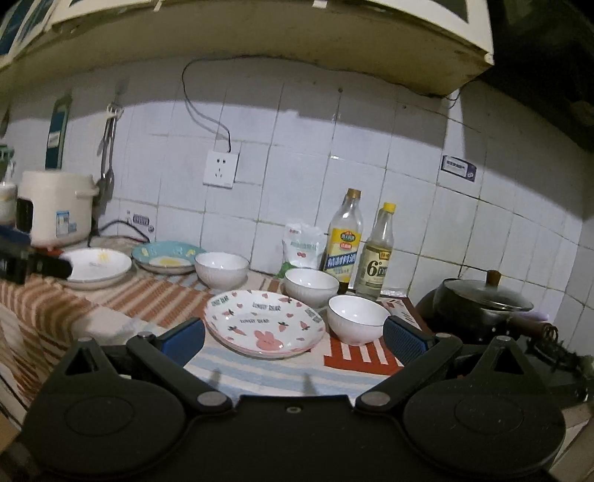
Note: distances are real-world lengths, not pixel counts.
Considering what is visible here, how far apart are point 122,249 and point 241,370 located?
0.545 meters

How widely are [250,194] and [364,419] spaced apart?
702 millimetres

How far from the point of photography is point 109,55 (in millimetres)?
524

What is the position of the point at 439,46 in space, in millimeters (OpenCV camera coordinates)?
(284, -410, 362)

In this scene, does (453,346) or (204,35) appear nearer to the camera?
(453,346)

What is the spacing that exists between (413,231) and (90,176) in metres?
0.951

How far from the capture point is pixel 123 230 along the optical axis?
76.1 centimetres

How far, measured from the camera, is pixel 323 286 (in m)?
0.616

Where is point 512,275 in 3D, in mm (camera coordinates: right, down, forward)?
(733, 60, 711)

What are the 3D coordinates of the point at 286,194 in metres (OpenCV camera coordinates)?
(-0.016, -0.164, 0.705)

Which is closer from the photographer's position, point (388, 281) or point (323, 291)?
point (323, 291)

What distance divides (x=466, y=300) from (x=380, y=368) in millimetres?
270

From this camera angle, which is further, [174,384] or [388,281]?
[388,281]

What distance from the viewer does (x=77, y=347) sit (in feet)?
0.224

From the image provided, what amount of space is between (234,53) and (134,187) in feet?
1.601

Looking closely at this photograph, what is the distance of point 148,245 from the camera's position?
67.8cm

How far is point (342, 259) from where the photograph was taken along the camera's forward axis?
0.672 metres

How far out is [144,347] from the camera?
0.078 meters

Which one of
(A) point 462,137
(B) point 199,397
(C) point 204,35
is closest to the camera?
(B) point 199,397

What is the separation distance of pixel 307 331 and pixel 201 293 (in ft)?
0.777

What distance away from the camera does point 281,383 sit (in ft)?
1.121

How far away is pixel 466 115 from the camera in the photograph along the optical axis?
60.5 centimetres

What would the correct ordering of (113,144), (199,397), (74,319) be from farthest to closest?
(113,144) → (74,319) → (199,397)
